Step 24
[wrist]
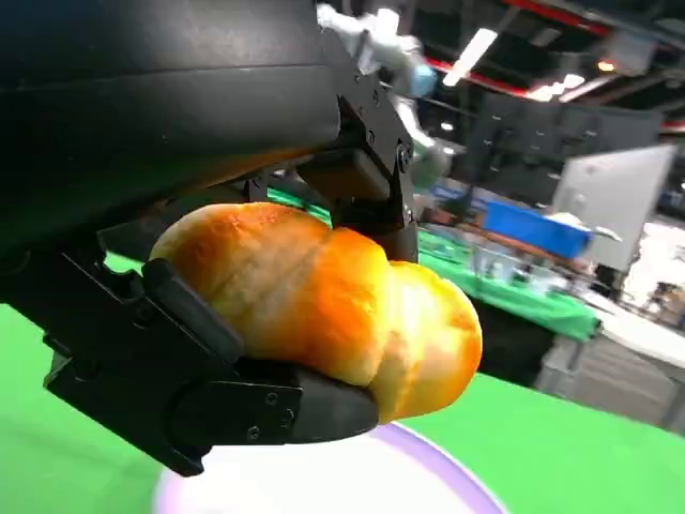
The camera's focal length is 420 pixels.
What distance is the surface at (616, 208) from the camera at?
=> about 4.3 ft
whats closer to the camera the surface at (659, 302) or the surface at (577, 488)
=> the surface at (577, 488)
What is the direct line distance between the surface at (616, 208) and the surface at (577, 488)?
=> about 3.9 ft
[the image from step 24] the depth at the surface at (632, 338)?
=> about 3.4 ft
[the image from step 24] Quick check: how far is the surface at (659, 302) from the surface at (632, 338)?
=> about 9.8 ft
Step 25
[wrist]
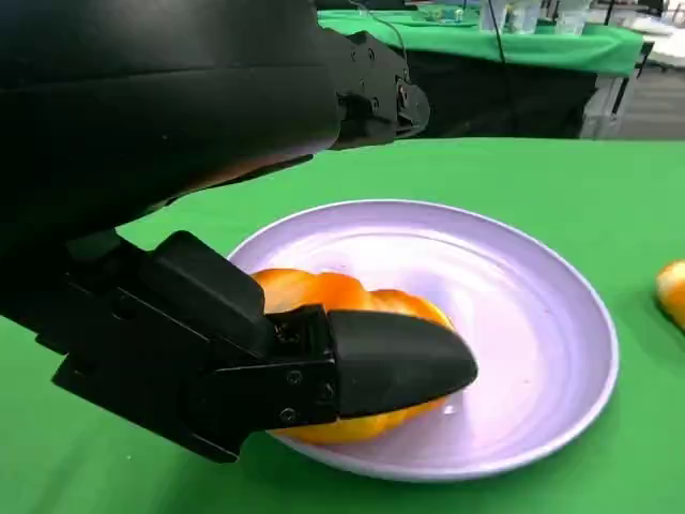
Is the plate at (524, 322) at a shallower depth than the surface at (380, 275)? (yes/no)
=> yes
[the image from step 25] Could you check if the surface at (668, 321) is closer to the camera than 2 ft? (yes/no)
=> yes
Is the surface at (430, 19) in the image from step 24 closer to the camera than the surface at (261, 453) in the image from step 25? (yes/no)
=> no
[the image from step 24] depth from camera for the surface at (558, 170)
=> about 6.9 ft
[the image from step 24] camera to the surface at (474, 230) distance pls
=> about 3.4 ft
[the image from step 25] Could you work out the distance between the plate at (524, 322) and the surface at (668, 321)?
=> about 0.3 ft
